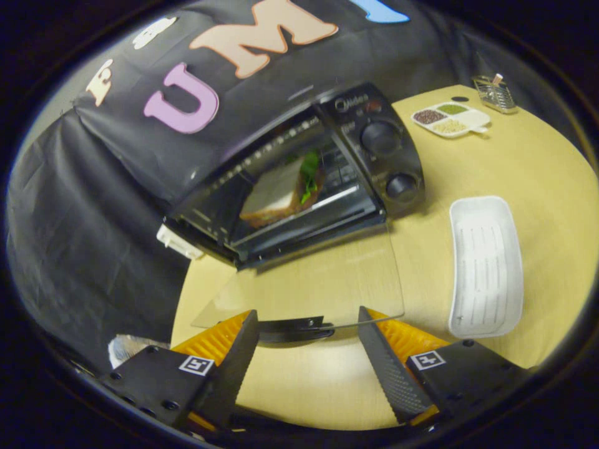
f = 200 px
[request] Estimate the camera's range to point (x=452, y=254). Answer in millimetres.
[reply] 180
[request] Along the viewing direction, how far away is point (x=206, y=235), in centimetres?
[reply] 28
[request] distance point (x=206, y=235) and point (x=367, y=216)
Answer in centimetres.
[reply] 22
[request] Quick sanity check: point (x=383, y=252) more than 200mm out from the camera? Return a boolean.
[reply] true
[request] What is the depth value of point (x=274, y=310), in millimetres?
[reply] 273
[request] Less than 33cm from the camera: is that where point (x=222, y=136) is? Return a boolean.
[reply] false
